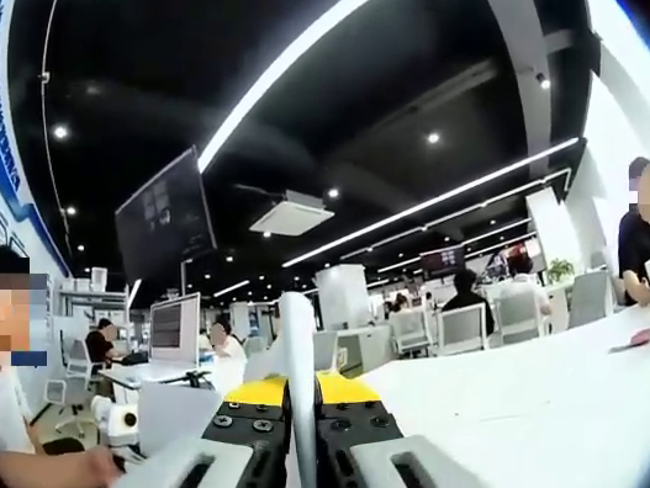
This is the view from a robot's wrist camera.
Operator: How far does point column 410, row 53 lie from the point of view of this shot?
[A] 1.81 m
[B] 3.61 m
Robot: [A]
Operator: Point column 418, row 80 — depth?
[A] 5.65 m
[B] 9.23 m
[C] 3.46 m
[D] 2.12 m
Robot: [D]
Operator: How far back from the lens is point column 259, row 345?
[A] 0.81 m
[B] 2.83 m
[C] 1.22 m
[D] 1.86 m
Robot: [B]
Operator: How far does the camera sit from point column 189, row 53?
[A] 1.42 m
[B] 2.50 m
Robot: [A]
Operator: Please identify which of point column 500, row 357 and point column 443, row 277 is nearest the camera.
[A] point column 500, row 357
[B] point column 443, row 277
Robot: [A]
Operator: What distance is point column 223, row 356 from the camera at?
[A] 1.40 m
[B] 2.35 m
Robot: [B]
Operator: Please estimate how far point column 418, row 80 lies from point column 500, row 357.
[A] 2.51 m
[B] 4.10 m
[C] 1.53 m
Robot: [A]
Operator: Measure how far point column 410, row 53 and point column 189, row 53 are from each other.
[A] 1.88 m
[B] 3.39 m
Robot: [A]
